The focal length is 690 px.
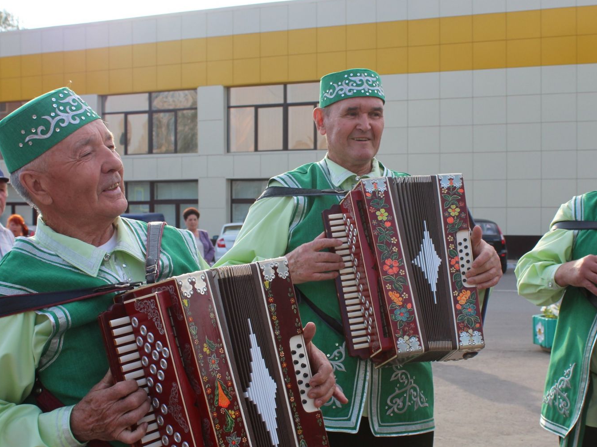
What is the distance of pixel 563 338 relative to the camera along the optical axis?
3.02m

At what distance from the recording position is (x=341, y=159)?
293cm

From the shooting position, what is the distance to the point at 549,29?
1956 cm

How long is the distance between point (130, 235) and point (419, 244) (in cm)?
106

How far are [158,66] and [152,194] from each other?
172 inches

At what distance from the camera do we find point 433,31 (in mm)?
20772

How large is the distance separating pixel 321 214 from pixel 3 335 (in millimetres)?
1308

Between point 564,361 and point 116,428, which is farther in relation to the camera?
point 564,361

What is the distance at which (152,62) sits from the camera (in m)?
23.8

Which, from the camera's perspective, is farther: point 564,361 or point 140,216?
point 140,216

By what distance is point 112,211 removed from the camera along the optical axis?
1.98 m

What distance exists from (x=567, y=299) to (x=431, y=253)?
89 centimetres

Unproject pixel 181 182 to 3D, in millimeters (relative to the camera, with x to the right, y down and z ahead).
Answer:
(-3998, -1406, 23975)

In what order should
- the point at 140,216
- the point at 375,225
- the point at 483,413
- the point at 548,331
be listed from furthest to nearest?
the point at 140,216 > the point at 548,331 > the point at 483,413 > the point at 375,225

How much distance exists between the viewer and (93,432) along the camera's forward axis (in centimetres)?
175

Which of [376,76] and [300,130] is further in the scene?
[300,130]

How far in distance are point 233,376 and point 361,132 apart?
1387 mm

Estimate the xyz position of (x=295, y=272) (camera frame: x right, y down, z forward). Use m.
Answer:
(-0.01, 0.18, 2.54)

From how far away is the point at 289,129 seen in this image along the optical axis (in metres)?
22.6

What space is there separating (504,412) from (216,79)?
62.7 feet

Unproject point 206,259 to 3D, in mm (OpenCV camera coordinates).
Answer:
(-1537, 610, 11676)

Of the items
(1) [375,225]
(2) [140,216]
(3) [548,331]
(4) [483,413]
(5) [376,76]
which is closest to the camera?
(1) [375,225]

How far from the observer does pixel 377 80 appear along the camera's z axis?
297cm
